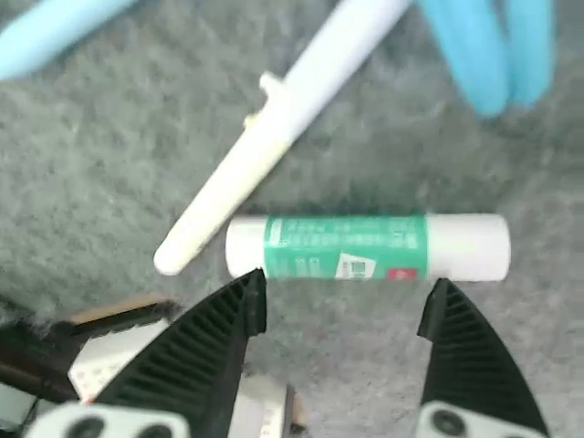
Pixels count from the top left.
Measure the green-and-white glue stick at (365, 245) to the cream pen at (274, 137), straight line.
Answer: about 4.7 cm
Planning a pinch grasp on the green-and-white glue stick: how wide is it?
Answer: about 2.2 cm
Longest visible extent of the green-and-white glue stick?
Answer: about 9.3 cm
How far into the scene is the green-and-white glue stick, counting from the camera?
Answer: about 13.6 cm
